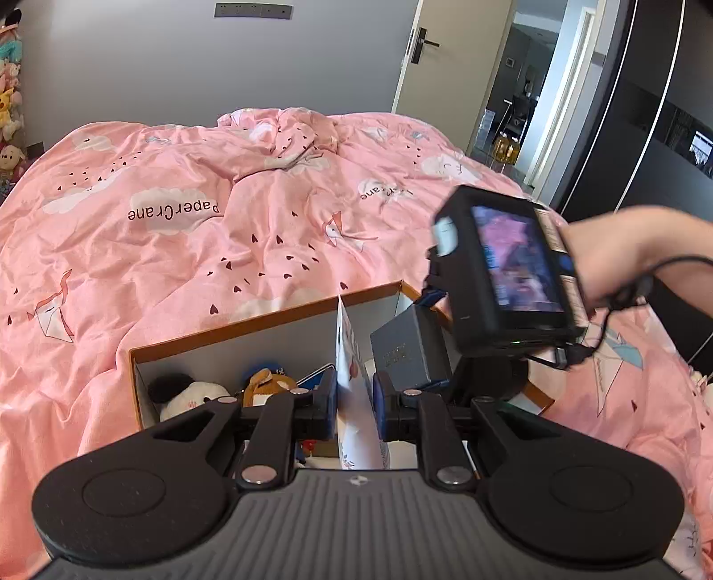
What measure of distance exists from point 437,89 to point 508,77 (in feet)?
9.340

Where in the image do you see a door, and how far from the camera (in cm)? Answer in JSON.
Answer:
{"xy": [445, 57], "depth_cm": 176.6}

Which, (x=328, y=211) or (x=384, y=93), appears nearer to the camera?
(x=328, y=211)

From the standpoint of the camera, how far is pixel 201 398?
0.247 metres

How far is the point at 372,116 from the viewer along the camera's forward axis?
1.237m

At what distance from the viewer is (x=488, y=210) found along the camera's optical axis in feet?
0.525

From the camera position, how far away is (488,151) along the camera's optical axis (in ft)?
12.117

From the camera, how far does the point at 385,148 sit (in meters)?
1.018

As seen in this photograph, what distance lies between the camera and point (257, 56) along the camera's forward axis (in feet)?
4.754

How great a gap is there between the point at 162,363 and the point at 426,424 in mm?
252

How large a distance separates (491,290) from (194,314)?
32.6 cm

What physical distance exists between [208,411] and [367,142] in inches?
42.06

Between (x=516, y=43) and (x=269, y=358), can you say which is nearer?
(x=269, y=358)

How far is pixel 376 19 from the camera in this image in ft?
4.947

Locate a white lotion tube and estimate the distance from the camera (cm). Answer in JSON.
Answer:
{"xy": [356, 402], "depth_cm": 13.2}

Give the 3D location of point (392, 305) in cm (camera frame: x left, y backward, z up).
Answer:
(-4.3, -39.1, -1.8)

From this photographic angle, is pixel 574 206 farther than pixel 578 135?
Yes

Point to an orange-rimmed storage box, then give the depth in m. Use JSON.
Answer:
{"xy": [267, 332], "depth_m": 0.305}

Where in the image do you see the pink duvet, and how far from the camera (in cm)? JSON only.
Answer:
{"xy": [222, 201], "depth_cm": 57.0}

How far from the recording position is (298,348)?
1.099ft

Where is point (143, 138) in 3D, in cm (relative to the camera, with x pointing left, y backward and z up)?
(64.9, -78.5, 46.6)
